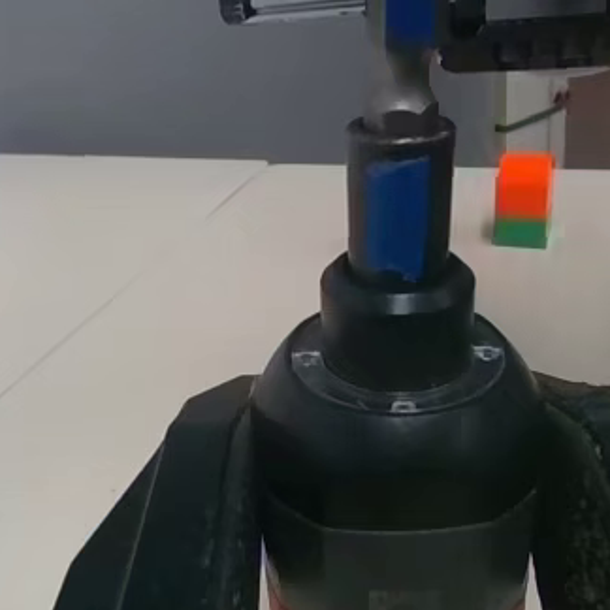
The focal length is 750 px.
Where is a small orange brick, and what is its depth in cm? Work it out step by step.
Position in the image: (524, 176)
Endpoints: (497, 186), (550, 186)
Apparent size = 550 - 497 = 53 px
True size ≈ 3.2 cm
Distance from the camera = focal length × true size / apparent size = 750 × 3.2 / 53 = 45.3 cm
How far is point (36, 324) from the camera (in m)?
0.43
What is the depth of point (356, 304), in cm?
7.4
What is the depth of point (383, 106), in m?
0.07
